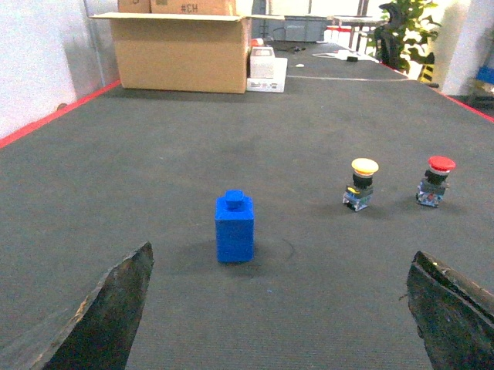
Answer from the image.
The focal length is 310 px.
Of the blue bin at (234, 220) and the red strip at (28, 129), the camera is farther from the red strip.
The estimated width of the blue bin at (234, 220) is 1.8 inches.
